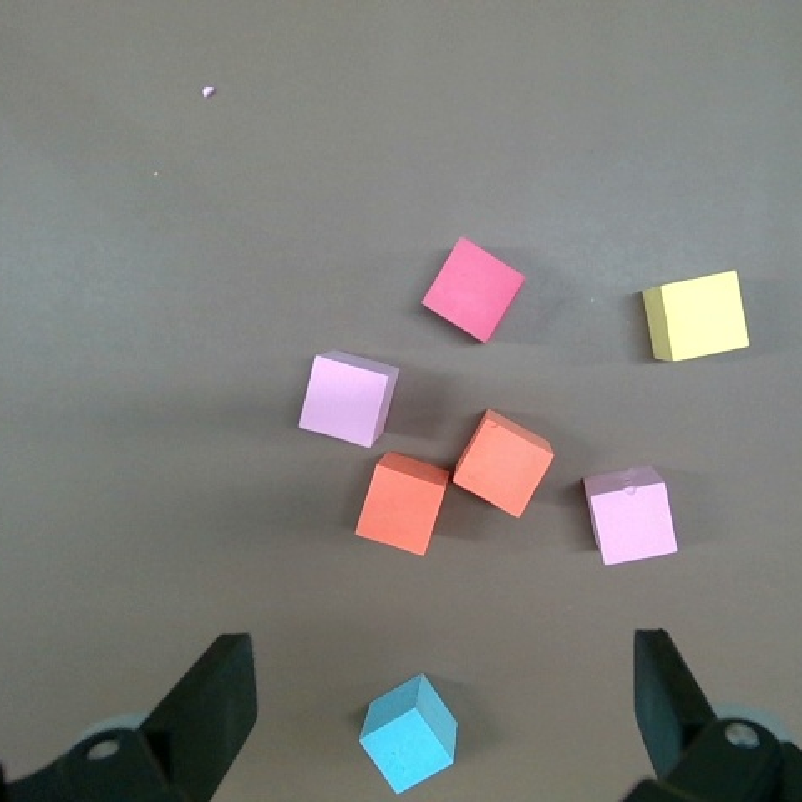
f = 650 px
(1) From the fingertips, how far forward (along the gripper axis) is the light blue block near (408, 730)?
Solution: Roughly 35.5cm ahead of the tips.
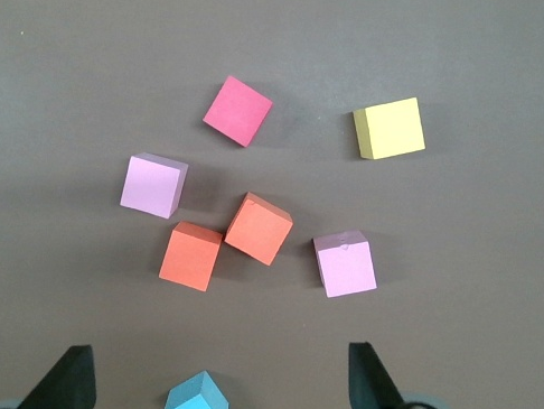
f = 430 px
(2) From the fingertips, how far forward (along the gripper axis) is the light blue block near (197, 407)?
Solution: Roughly 35.2cm ahead of the tips.
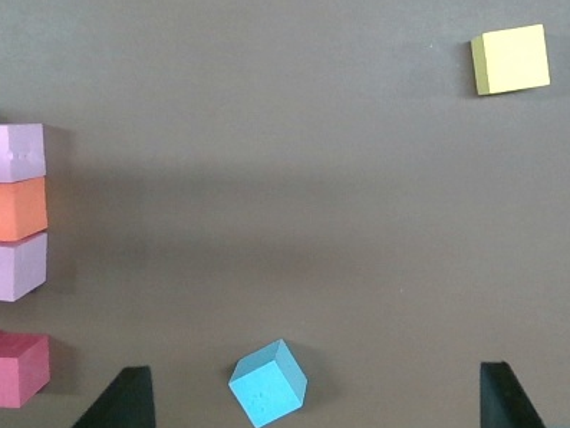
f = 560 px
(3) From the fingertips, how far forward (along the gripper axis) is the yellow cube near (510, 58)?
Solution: Roughly 38.3cm ahead of the tips.
